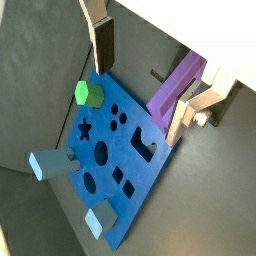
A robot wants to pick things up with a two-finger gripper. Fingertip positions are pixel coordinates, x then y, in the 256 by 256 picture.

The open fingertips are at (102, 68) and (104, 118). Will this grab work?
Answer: No

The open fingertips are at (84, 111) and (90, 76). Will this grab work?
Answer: Yes

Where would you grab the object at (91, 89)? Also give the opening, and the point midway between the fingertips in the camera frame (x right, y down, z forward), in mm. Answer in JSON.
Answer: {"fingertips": [[89, 113], [94, 77]], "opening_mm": 60, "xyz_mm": [-73, -56, 345]}

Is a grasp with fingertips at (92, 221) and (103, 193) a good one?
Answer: Yes

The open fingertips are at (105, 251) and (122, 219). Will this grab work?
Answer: No

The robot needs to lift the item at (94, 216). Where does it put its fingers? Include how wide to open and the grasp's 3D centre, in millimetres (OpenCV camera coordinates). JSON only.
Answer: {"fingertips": [[99, 194], [105, 238]], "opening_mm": 69, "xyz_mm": [-48, 137, 328]}

